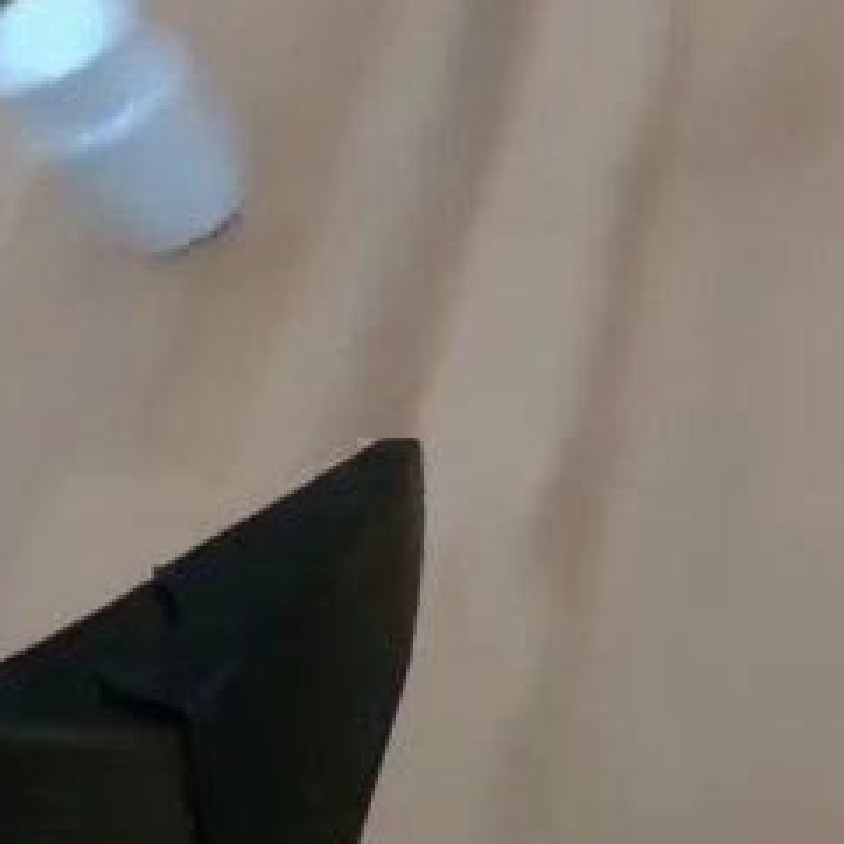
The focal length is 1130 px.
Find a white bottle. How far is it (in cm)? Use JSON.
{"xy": [96, 78], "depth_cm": 26.7}
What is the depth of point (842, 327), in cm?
27.6
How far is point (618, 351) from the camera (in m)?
0.282
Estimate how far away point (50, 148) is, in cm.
28.1
